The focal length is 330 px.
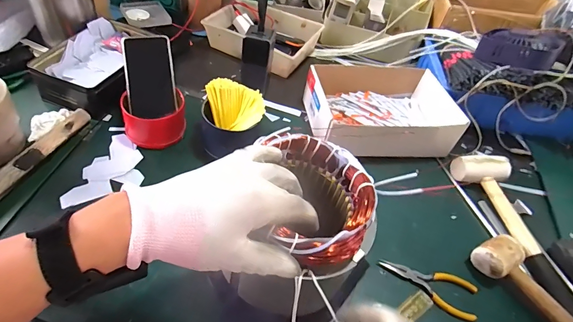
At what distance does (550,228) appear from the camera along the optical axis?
0.57m

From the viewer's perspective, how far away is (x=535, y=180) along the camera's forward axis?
0.64m

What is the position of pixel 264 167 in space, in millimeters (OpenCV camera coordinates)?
(-22, 5, 306)

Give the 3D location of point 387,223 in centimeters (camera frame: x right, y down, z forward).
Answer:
(15.0, 9.5, 53.4)

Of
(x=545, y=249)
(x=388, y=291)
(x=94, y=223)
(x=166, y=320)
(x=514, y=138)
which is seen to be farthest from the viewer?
(x=514, y=138)

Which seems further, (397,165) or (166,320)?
(397,165)

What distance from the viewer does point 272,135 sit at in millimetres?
350

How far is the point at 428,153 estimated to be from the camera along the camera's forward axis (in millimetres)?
619

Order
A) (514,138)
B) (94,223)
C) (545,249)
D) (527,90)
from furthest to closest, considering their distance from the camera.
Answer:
(514,138) → (527,90) → (545,249) → (94,223)

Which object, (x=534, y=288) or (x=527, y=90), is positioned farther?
(x=527, y=90)

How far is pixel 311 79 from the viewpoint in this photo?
2.075 ft

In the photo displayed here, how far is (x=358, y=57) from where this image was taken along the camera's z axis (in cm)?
82.1

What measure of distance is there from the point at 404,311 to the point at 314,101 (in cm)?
36.4

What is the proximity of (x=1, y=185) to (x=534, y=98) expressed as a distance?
0.85 meters

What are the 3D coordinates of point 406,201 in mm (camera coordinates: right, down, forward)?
(190, 65, 565)

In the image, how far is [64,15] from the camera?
2.084 ft

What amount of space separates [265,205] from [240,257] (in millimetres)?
44

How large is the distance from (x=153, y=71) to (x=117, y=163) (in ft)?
0.55

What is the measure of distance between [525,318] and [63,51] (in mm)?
843

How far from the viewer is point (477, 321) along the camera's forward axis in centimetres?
44.7

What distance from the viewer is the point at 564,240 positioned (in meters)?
0.53

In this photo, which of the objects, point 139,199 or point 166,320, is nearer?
point 139,199

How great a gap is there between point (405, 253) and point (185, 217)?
14.93 inches
